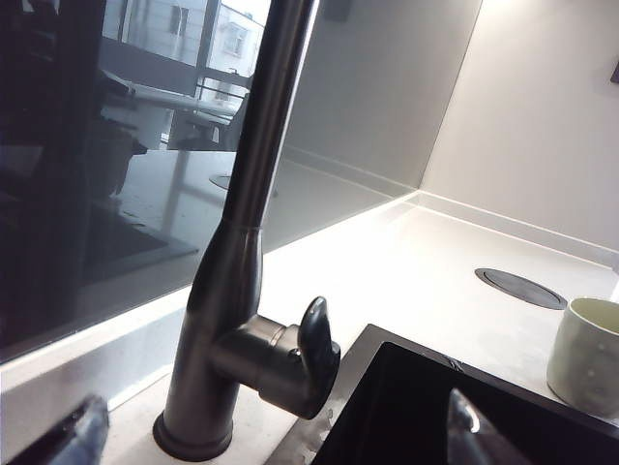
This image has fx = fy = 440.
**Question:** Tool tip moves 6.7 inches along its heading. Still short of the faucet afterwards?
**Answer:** No

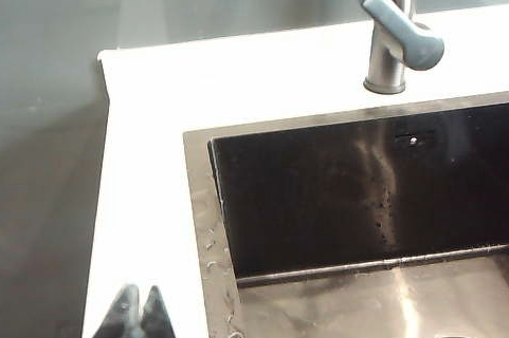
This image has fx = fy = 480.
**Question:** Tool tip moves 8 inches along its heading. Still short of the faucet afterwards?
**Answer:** Yes

